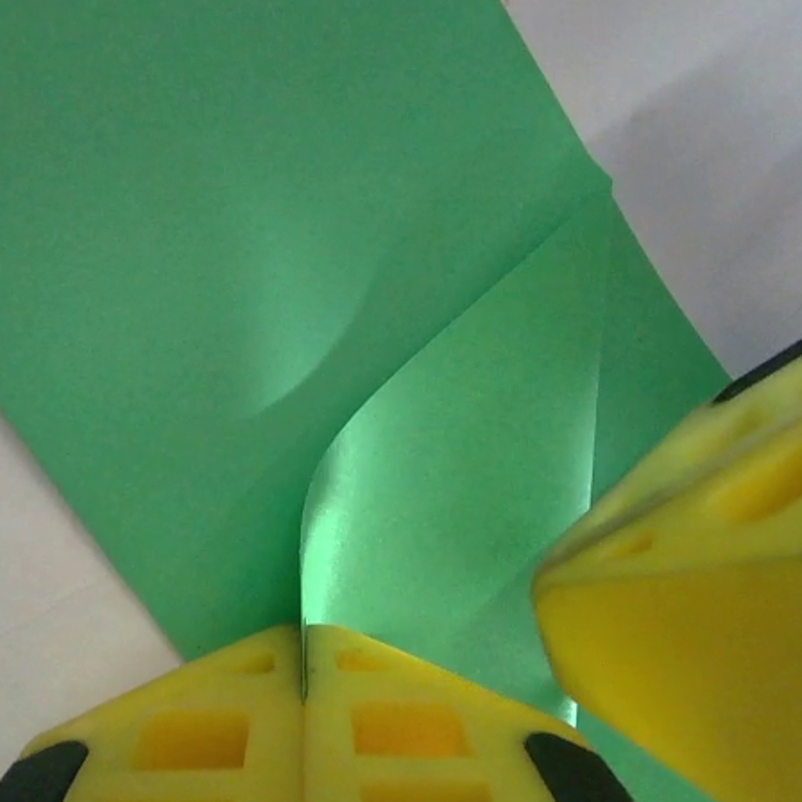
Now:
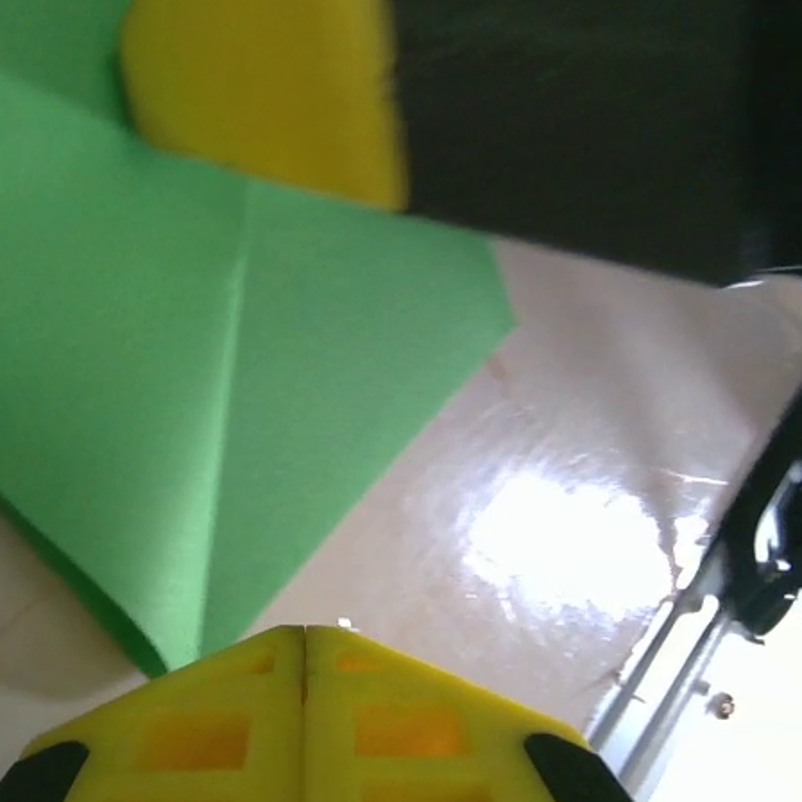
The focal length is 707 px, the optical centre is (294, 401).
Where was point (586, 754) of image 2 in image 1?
on the gripper
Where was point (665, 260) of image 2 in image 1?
moved
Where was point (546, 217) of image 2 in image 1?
moved
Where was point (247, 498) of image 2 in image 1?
out of view
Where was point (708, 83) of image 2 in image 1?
out of view
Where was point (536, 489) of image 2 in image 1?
out of view
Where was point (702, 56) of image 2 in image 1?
out of view
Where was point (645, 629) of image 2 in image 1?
out of view
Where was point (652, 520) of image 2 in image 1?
out of view
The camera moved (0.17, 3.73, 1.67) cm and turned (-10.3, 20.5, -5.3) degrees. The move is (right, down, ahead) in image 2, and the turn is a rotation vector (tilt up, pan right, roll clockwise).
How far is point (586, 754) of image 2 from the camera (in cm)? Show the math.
In image 1: it moves with the camera, so can't triangulate
Estimated depth ≈ 6.2 cm
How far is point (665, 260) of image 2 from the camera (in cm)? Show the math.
In image 1: it moved, so can't triangulate
Estimated depth ≈ 6.4 cm
